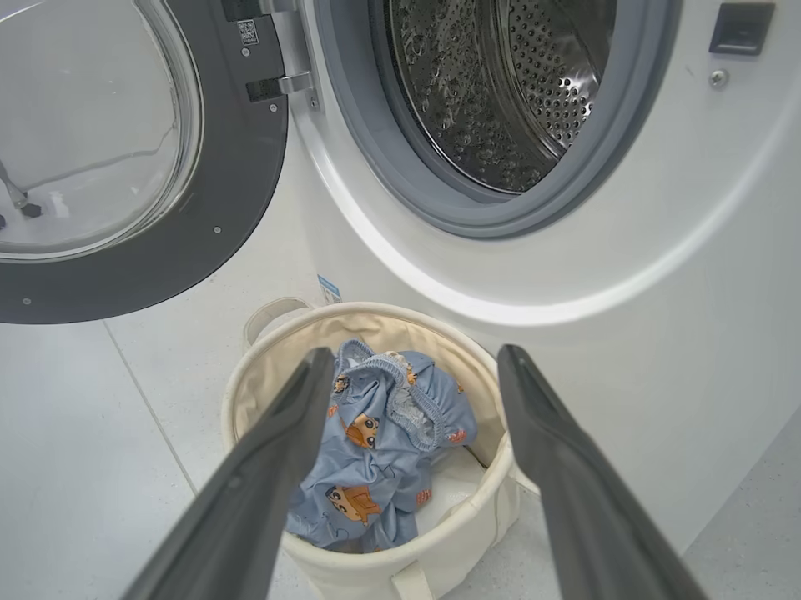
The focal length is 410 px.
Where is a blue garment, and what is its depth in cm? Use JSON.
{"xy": [398, 415], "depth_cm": 36.1}
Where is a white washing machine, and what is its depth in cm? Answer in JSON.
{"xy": [628, 180], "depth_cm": 26.3}
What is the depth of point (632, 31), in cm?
21.7
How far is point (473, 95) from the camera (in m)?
0.62
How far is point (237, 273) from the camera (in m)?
1.04
